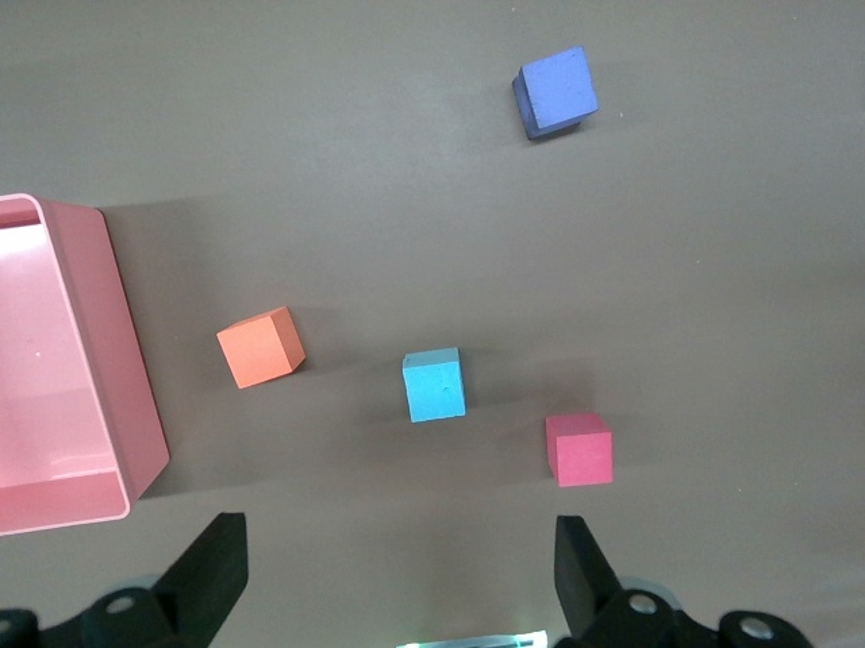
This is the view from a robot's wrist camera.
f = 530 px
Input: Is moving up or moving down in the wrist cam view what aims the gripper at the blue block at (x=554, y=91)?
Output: Up
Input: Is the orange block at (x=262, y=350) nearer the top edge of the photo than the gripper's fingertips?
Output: Yes
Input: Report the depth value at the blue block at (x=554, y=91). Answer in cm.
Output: 47.9 cm
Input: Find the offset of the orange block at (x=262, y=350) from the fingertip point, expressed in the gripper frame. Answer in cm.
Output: Left 16.6 cm, up 0.9 cm, forward 36.8 cm
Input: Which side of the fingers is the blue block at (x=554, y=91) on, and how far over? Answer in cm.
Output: Right 11.8 cm
